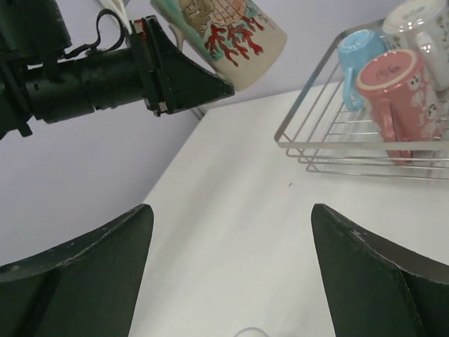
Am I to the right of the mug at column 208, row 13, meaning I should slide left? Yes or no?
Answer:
yes
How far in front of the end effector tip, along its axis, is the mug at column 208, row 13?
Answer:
About 23cm along the axis.
